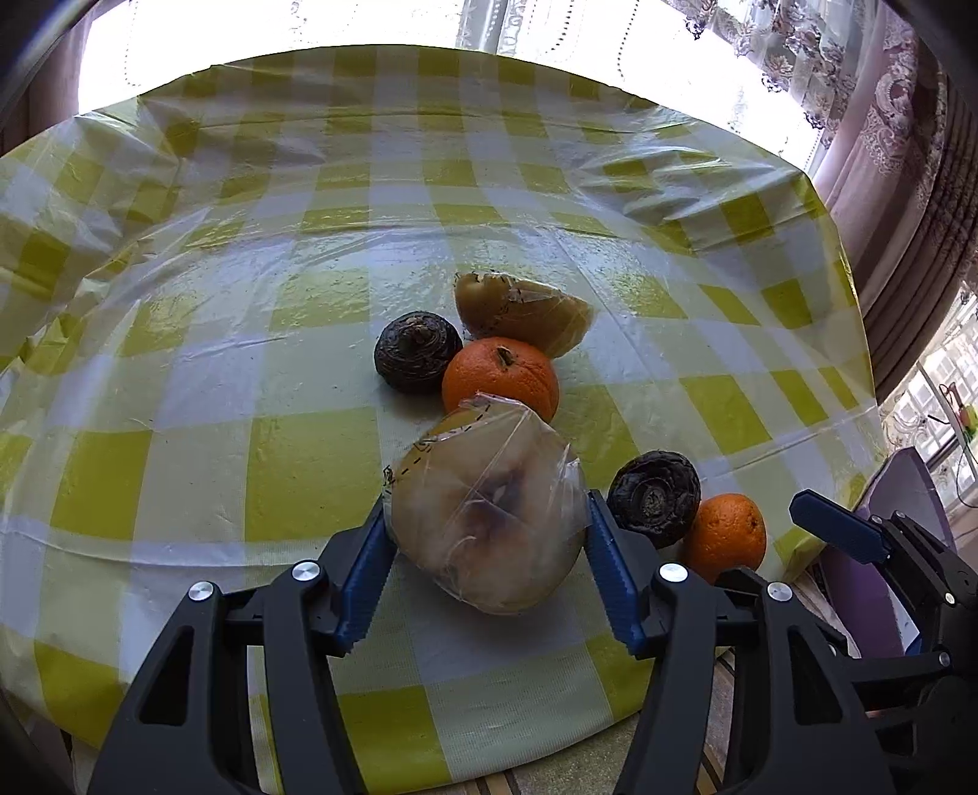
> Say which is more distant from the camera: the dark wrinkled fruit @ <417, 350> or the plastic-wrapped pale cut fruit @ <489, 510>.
The dark wrinkled fruit is farther.
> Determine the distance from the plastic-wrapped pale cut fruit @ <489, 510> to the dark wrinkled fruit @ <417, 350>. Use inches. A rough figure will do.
Just about 3 inches.
